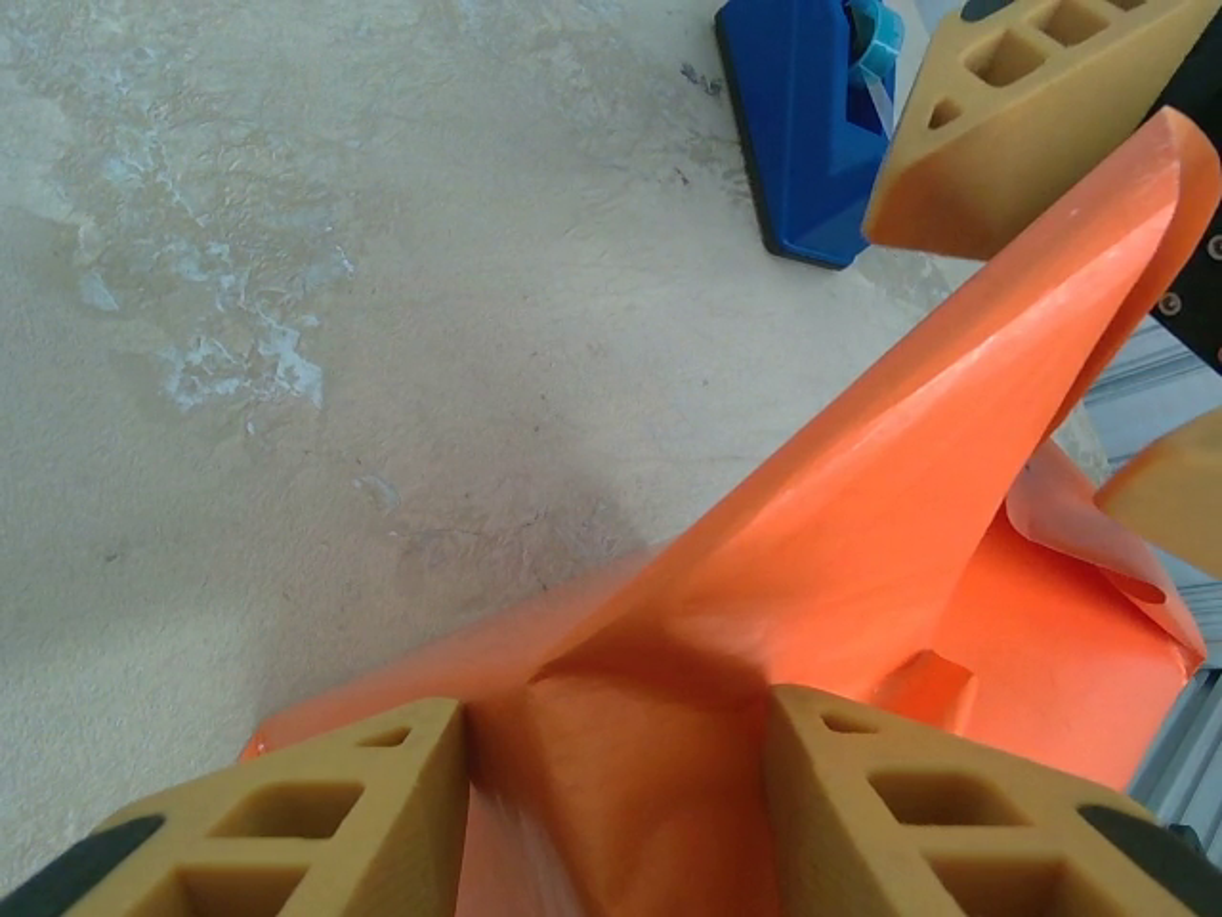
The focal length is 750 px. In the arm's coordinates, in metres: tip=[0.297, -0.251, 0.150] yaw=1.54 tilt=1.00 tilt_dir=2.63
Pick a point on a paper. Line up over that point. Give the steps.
Paper: pixel (629, 767)
Going straight down, the gripper lands at: (609, 725)
Error right in the image ≈ -0.006 m (as if seen from straight overhead; perspective puts the point's pixel right of the landing spot)
Error up in the image ≈ -0.004 m
Image right, in the arm's axes = (cos(yaw), sin(yaw)) = (cos(1.54), sin(1.54)) = (0.031, 1.000)
Image up, in the arm's axes = (-sin(yaw), cos(yaw)) = (-1.000, 0.031)
Move = error right · image right + error up · image up = -0.006 · (0.031, 1.000) + (-0.004) · (-1.000, 0.031) = (0.004, -0.006) m
Goal = tip + move = (0.297, -0.251) + (0.004, -0.006) = (0.301, -0.257) m
Length of the move = √(0.004² + (-0.006)²) = 0.007 m
Lined up already (within 0.02 m)? 0.007 < 0.02, so yes
